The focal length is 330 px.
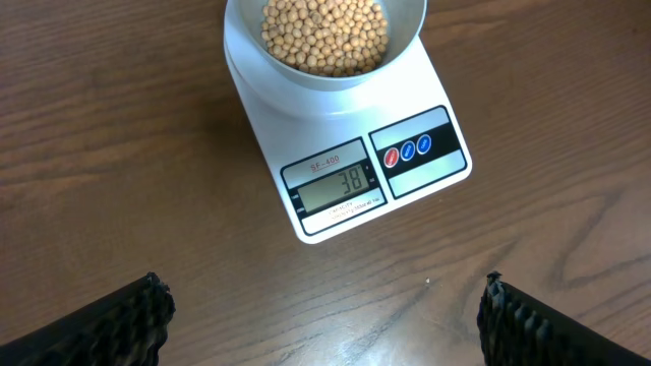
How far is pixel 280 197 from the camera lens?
0.26m

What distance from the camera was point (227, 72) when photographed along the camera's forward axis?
0.896 feet

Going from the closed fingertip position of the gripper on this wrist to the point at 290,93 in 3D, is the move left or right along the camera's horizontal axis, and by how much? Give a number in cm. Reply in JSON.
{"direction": "left", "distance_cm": 2.6}

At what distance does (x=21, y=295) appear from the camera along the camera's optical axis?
0.24 m

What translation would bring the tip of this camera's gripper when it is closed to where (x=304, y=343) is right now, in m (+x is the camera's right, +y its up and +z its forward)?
(-0.017, -0.087, 0.154)

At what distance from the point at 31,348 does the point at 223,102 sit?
23.5cm

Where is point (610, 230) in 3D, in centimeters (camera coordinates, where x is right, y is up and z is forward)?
(24.6, -4.1, 28.5)

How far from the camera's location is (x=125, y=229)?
0.25 m

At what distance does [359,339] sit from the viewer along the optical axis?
0.832ft

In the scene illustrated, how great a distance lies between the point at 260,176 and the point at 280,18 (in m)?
0.12

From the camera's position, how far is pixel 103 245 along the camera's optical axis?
0.25 m

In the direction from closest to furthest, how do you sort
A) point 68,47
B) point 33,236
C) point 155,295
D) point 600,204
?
point 155,295 < point 33,236 < point 68,47 < point 600,204

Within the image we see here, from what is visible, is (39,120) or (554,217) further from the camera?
(554,217)

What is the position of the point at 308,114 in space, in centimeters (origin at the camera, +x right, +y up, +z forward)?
(-1.4, 5.0, 23.9)

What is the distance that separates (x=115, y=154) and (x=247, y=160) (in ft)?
0.34

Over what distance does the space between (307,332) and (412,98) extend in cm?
19.9

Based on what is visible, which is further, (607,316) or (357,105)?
(607,316)

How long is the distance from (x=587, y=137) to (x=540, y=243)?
0.11 metres

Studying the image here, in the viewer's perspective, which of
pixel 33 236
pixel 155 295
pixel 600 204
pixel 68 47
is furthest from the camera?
pixel 600 204

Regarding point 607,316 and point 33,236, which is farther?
point 607,316

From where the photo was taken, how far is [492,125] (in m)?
0.29

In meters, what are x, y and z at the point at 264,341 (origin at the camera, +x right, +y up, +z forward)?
(-0.048, -0.118, 0.247)

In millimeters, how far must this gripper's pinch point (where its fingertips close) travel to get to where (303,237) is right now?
151

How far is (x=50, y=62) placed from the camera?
0.857 feet

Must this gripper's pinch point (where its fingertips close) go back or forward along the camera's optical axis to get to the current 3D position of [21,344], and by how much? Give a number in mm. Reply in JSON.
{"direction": "back", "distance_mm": 37}

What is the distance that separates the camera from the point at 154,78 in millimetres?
267

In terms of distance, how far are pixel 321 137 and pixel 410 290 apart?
0.14m
